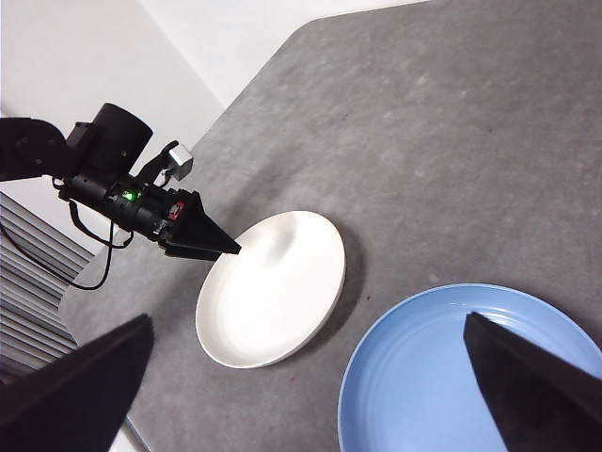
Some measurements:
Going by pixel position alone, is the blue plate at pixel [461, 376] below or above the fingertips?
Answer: In the 2D image, the blue plate at pixel [461, 376] is below the fingertips.
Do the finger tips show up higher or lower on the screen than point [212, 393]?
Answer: In the picture, the finger tips appear higher than point [212, 393].
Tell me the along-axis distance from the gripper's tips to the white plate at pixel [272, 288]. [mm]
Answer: About 332 mm, forward only.
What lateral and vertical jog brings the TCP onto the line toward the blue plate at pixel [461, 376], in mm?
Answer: The offset is 121 mm to the right and 163 mm down.
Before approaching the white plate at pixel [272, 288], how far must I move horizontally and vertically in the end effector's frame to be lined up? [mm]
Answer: To line the gripper up with the white plate at pixel [272, 288] in its own frame, it should move 43 mm to the left and 177 mm down.
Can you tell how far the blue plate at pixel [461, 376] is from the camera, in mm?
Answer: Estimated at 339 mm.
